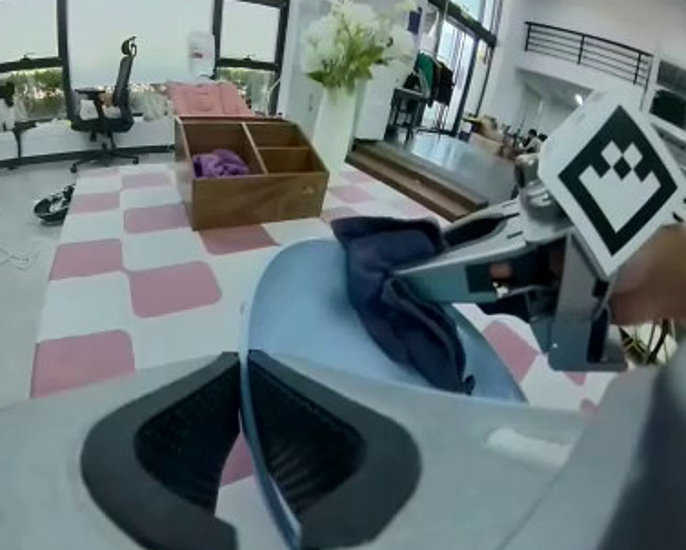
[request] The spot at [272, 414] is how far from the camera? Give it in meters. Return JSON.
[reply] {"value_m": 0.096}
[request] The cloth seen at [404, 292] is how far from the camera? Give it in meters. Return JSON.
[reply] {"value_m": 0.197}
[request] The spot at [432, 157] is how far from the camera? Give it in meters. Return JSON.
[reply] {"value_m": 3.630}
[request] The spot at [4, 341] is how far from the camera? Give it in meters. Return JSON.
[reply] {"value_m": 0.561}
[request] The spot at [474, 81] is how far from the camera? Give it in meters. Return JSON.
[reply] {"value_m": 4.584}
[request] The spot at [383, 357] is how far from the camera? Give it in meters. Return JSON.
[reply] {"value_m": 0.195}
